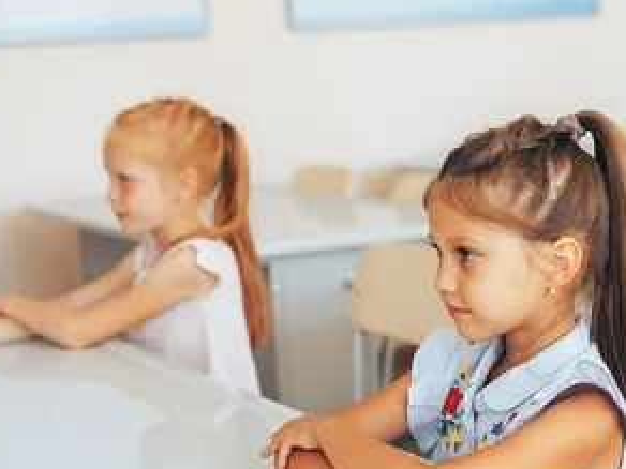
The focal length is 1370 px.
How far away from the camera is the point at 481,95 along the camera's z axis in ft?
17.1

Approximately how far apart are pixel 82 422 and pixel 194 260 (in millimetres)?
626

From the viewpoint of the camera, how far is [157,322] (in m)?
2.26

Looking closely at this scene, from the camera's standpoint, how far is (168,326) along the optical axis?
2.24 meters

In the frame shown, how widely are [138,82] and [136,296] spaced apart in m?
2.52

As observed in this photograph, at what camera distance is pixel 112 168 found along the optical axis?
2.23 meters

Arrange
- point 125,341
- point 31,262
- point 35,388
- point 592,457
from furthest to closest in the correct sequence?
point 31,262 → point 125,341 → point 35,388 → point 592,457

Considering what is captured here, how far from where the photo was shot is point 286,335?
3.14 meters

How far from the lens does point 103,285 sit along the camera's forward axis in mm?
2331

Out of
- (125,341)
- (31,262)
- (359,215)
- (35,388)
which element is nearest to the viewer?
(35,388)

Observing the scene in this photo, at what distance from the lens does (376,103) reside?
4.97m

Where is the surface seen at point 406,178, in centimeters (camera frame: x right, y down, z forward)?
(27, -16, 399)

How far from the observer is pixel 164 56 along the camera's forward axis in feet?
15.0

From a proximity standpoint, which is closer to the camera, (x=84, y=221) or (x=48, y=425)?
(x=48, y=425)

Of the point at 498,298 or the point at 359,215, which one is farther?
the point at 359,215

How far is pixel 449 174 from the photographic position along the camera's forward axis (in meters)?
1.36

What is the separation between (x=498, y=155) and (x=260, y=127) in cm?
345

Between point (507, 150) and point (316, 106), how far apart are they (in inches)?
140

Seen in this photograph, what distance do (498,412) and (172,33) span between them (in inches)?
132

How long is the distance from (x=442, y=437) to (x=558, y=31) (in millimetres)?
4143

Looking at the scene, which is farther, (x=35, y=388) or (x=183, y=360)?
(x=183, y=360)

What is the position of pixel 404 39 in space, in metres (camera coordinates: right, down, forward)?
(0.33, -0.71, 5.01)

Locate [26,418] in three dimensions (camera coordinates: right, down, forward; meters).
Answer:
(-0.34, 0.22, 1.64)
